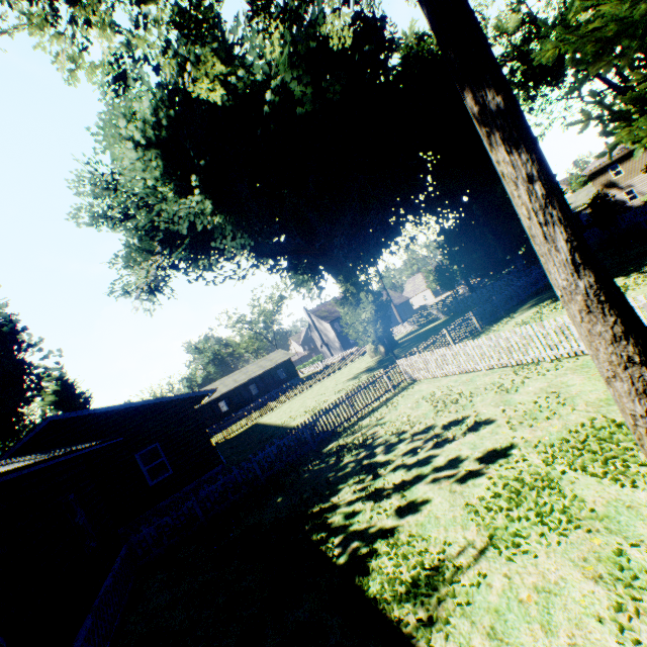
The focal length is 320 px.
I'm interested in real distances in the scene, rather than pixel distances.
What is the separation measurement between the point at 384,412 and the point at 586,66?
40.9 feet

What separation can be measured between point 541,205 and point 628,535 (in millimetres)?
4438

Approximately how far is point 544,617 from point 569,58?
11.4 m

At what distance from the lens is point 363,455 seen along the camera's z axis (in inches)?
425

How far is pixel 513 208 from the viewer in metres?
27.3

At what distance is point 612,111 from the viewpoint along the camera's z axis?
9.12 metres

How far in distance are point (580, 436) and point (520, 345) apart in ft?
16.6

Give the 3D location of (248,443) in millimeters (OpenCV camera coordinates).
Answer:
(-5678, 9032, 24391)

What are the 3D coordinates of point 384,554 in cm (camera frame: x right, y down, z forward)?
(112, 421, 590)

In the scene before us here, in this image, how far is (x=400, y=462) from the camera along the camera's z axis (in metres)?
8.96

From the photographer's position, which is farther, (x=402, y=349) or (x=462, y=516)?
(x=402, y=349)

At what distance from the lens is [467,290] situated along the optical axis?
51.2 meters

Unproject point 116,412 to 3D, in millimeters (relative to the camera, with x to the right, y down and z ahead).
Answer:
(-9506, 4114, 14875)

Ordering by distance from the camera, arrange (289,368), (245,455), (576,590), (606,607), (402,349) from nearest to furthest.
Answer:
(606,607), (576,590), (245,455), (402,349), (289,368)

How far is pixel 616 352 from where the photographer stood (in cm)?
459

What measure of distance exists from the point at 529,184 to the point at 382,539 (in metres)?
6.68

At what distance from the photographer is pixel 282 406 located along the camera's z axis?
34656mm

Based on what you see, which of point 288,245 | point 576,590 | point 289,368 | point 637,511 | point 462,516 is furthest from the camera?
point 289,368

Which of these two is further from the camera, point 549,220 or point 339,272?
point 339,272

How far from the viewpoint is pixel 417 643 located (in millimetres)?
4105

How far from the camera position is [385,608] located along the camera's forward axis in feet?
15.8

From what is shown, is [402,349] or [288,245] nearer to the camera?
[402,349]

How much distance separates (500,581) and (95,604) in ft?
29.6
